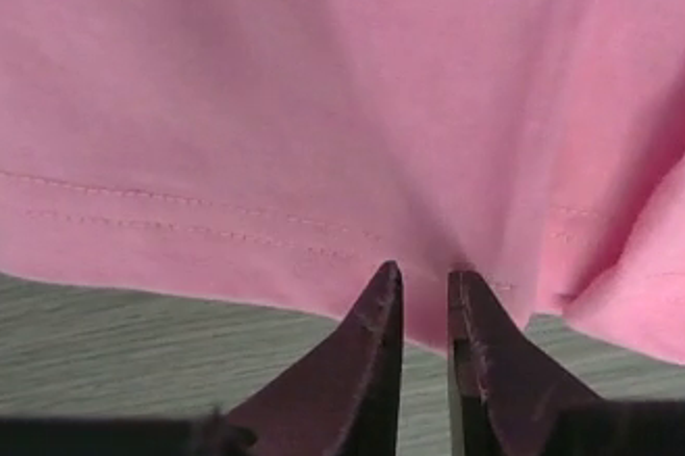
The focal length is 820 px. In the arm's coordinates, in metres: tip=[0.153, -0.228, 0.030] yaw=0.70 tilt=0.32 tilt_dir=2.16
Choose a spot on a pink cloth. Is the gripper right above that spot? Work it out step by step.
Pink cloth: pixel (669, 5)
Spot straight below the gripper: (425, 217)
Offset right in the image ≈ 0.044 m
Offset up in the image ≈ 0.046 m
Image right, in the arm's axes = (cos(yaw), sin(yaw)) = (cos(0.70), sin(0.70)) = (0.765, 0.644)
Image up, in the arm's axes = (-sin(yaw), cos(yaw)) = (-0.644, 0.765)
Move = offset right × image right + offset up × image up = 0.044 × (0.765, 0.644) + 0.046 × (-0.644, 0.765) = (0.004, 0.064) m
Goal = tip + move = (0.153, -0.228) + (0.004, 0.064) = (0.157, -0.164) m
Length of the move = √(0.004² + 0.064²) = 0.064 m
Lined up (within 0.02 m)? 0.064 ≥ 0.02, so no
